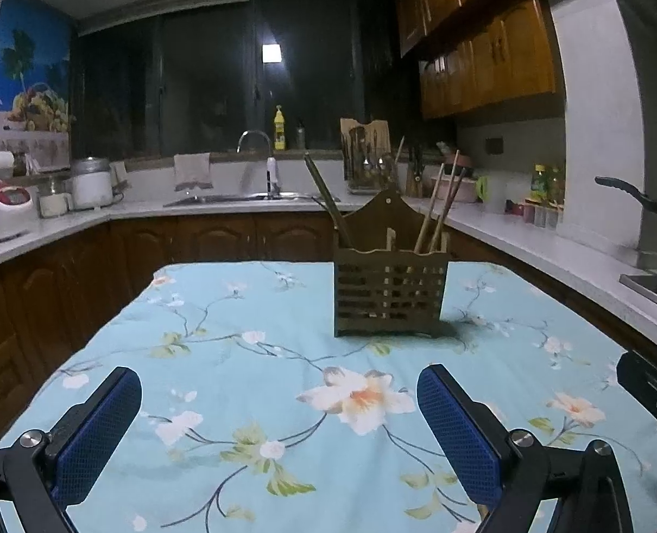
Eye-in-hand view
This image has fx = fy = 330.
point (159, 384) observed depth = 0.300 meters.
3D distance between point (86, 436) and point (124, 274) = 1.610 meters.
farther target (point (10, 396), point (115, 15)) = Point (115, 15).
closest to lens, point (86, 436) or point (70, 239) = Point (86, 436).
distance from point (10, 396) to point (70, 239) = 0.664 meters.
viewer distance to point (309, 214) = 1.410 meters.
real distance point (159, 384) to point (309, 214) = 1.165 meters.
